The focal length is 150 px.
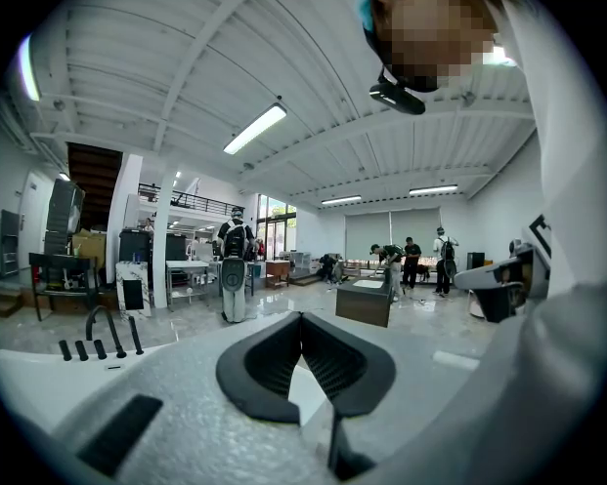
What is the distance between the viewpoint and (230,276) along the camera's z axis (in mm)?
1852

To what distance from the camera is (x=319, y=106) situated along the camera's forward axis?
1.45 meters

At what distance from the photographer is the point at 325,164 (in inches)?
112.38

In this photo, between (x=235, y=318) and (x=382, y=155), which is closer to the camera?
(x=235, y=318)

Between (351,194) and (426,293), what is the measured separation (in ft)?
11.67

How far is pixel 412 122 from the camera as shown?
142.9cm

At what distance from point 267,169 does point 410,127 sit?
2.56 m

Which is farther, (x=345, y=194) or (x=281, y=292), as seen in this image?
(x=345, y=194)

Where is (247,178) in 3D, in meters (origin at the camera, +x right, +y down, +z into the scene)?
(-1.239, -1.440, 2.992)

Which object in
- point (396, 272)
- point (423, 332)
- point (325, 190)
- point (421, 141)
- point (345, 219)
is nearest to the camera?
point (423, 332)

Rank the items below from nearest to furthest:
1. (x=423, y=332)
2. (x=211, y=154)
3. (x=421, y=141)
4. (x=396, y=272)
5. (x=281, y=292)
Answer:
(x=423, y=332) → (x=421, y=141) → (x=211, y=154) → (x=396, y=272) → (x=281, y=292)

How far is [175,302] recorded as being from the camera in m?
2.16

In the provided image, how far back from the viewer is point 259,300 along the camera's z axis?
2954 millimetres

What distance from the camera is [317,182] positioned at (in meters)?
3.74

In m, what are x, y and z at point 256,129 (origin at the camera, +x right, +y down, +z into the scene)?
(-0.575, -1.403, 1.493)

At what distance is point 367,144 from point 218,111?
7.699ft

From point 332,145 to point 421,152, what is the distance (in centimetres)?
169.6

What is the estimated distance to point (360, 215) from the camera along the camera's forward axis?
4857 mm

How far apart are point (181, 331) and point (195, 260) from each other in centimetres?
186.6

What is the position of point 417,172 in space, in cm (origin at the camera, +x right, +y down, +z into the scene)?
(258.6, -157.3, 264.3)

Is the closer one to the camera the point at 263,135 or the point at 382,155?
the point at 263,135

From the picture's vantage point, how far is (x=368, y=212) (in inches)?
183.83

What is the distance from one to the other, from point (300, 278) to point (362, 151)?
154.10 inches
